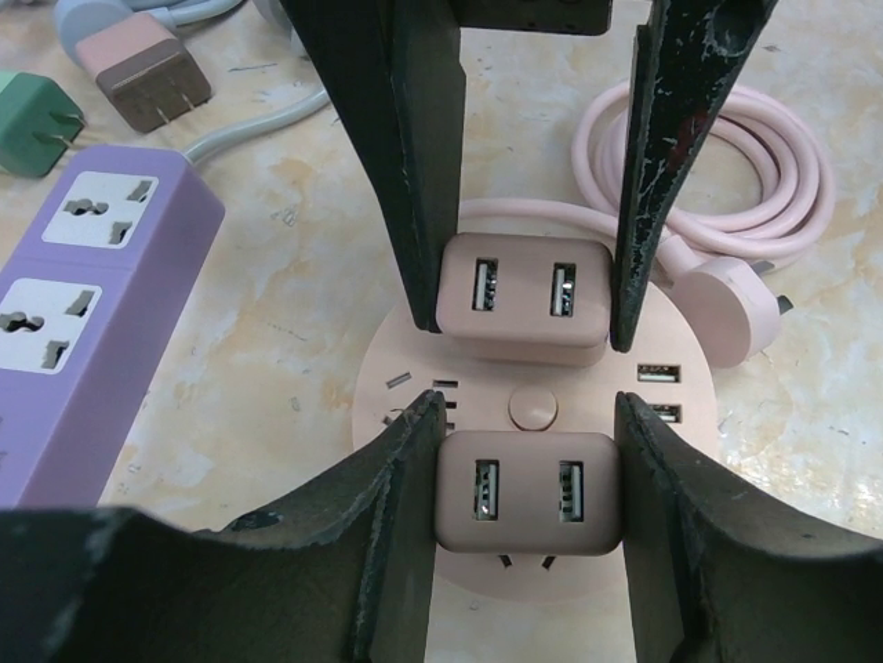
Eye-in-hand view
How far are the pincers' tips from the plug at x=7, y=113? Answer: 27.1 cm
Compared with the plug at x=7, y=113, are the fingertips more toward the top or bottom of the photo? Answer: bottom
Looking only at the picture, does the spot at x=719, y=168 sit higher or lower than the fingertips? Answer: higher
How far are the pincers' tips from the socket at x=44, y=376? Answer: 16.4 cm
